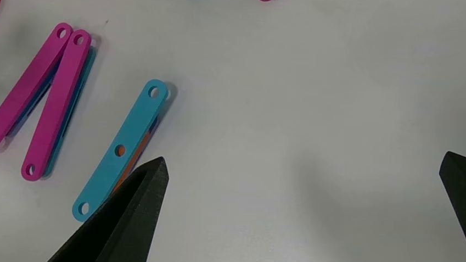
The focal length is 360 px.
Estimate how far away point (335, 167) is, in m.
0.232
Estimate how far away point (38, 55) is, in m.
0.297
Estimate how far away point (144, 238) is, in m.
0.103
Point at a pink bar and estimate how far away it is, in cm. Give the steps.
Position in the image: (69, 68)
Endpoints: (29, 180), (83, 30)
Span in the image = sqrt((83 - 29)**2 + (180 - 30)**2) = 159 px
True span ~ 12.8 cm
Distance = focal length * true span / span in the image = 360 * 12.8 / 159 = 29.0 cm
